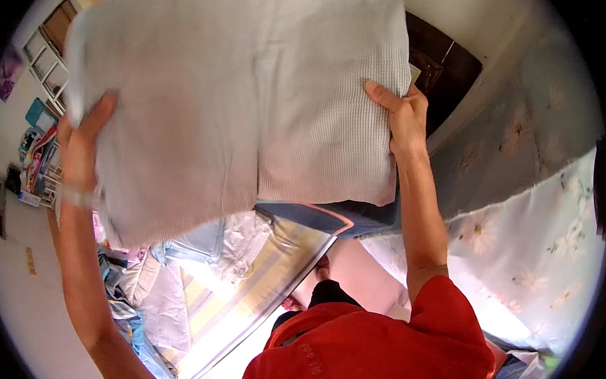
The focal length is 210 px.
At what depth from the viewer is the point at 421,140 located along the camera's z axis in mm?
219

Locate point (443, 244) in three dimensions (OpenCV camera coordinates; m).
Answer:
(0.221, 0.086, 0.263)

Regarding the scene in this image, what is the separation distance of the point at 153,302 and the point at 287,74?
0.998 metres

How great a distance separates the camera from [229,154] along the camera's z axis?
0.310m

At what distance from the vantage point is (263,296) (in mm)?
733

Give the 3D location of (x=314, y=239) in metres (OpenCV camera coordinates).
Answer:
(0.047, 0.204, 0.832)

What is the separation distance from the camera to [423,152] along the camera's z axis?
0.740 feet

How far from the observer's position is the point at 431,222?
0.255 meters

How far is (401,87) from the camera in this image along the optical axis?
0.219 metres

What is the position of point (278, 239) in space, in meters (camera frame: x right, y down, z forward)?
(-0.094, 0.196, 0.793)

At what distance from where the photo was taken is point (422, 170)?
0.230 metres

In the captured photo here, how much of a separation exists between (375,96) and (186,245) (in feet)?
2.523

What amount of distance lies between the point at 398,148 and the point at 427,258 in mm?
176

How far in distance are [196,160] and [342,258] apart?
1.162m

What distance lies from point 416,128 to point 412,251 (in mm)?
190

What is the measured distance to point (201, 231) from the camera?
27.88 inches

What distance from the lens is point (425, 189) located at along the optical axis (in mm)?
240
